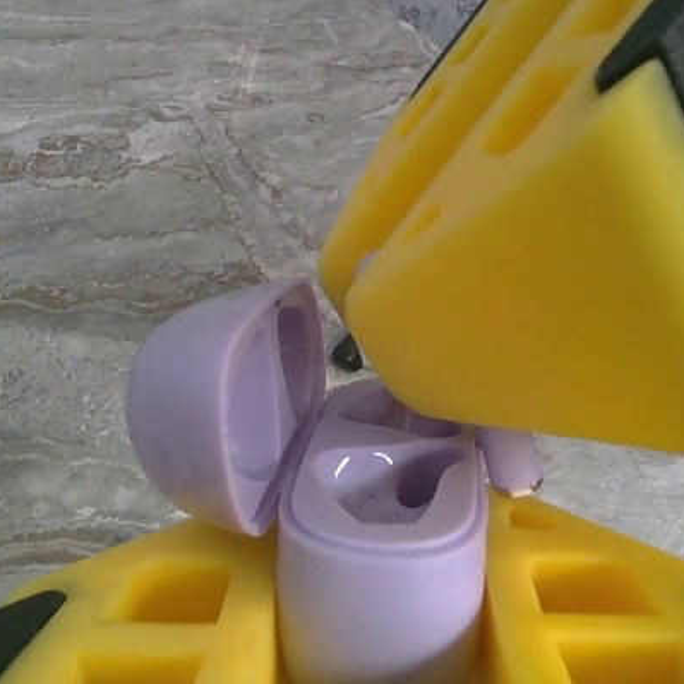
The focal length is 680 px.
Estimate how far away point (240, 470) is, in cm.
6.3
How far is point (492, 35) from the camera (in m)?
0.085
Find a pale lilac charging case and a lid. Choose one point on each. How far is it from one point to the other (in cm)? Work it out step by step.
Pale lilac charging case: at (374, 487), depth ≈ 7.3 cm
Lid: at (225, 379), depth ≈ 5.9 cm
Gap across the image ≈ 1.9 cm
Depth gap = 7.3 - 5.9 = 1.4 cm
Total distance = √(gap across the image² + depth gap²) = √(1.9² + 1.4²) = 2.4 cm
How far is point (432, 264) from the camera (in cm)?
6.0
